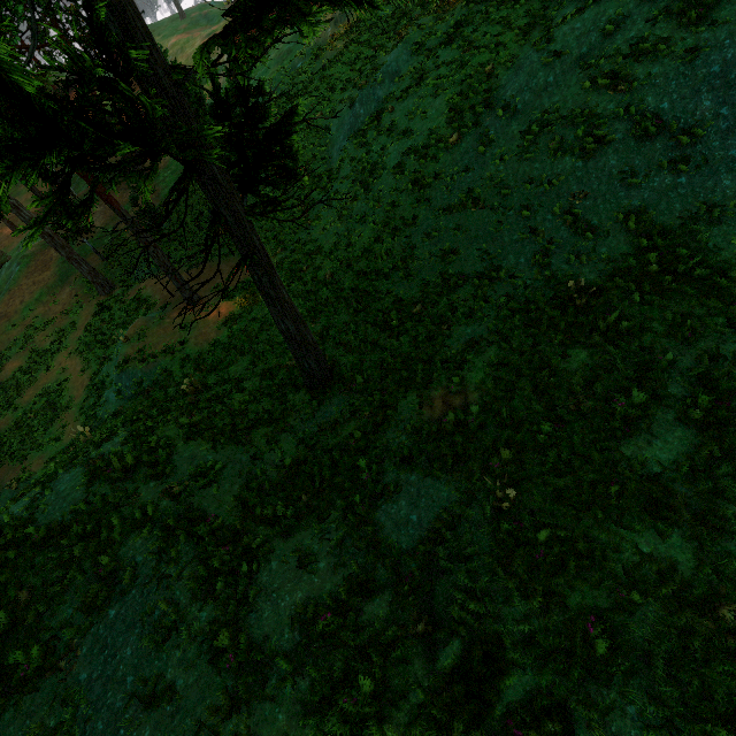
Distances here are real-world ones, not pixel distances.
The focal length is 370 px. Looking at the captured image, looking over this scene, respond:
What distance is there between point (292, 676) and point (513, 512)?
442 cm

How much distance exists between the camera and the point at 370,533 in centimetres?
768

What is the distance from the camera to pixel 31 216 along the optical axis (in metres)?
23.2

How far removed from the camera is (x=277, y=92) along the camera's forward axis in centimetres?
2928

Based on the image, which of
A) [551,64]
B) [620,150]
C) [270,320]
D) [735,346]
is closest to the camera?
[735,346]

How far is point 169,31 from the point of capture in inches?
2156

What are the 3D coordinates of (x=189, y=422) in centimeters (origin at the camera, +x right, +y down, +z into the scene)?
(-550, 168, 1133)

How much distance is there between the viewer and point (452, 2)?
1856 centimetres

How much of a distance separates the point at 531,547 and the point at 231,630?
5126 mm

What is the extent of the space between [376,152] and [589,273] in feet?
42.2

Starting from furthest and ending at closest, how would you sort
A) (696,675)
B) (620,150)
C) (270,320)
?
(270,320)
(620,150)
(696,675)

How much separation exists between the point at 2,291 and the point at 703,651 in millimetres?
46792

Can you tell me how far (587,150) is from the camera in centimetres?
1044

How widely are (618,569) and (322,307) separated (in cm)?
1275

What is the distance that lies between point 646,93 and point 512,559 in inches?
478

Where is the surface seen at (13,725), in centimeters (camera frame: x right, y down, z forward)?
(-566, 570, 588)

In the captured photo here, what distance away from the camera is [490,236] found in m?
12.2

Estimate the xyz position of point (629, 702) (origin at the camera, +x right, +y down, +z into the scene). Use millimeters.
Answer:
(3266, 4170, 4594)

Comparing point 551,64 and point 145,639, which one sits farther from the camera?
point 551,64

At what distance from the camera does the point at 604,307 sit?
8.98m

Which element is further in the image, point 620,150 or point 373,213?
point 373,213

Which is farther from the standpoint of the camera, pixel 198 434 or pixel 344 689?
pixel 198 434

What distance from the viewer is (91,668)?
20.2 ft
